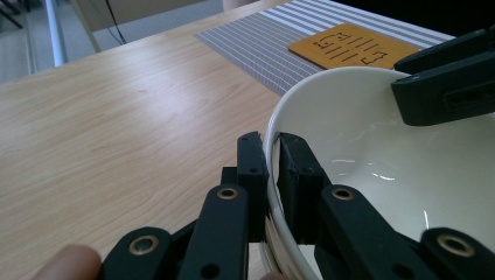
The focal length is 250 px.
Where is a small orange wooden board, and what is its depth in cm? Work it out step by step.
Pixel: (348, 44)
Edges: (290, 46), (413, 46)
Apparent size = 413 - 290 = 123 px
Physical size ~ 18.1 cm
Distance from the camera = focal length * physical size / apparent size = 250 * 18.1 / 123 = 36.8 cm
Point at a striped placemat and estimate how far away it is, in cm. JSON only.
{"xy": [251, 40], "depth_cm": 42.8}
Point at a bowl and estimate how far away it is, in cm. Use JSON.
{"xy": [419, 169], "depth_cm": 15.2}
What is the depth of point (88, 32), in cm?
135.9
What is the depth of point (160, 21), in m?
2.260
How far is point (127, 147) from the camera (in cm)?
27.2
